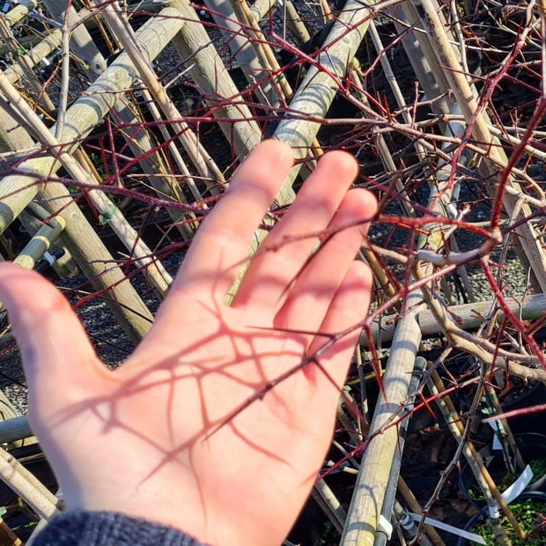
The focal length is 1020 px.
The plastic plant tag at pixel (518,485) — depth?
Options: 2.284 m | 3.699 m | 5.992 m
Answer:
2.284 m
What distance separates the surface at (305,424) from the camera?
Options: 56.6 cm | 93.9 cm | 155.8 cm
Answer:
155.8 cm
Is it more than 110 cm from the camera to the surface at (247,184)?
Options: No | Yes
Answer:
Yes
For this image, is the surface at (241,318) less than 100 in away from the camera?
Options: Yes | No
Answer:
Yes
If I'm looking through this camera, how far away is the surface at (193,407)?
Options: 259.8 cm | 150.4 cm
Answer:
150.4 cm
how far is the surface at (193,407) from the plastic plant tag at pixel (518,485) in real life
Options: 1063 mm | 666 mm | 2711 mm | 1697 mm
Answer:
1063 mm
